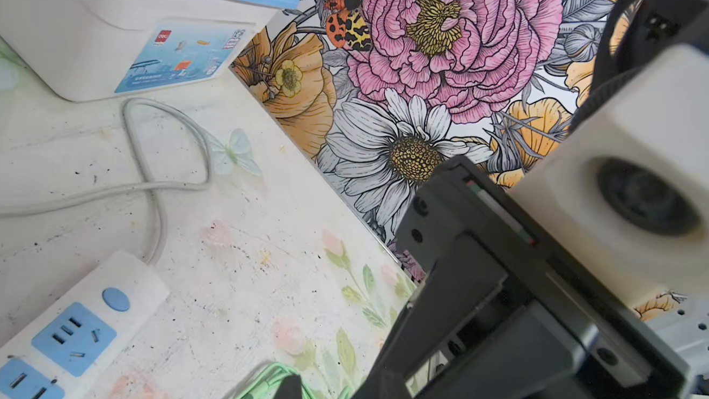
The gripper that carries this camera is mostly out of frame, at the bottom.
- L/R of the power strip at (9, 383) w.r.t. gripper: Left
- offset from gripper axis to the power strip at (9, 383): Left by 186 millimeters, then down by 90 millimeters
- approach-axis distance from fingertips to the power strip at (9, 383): 71 millimeters
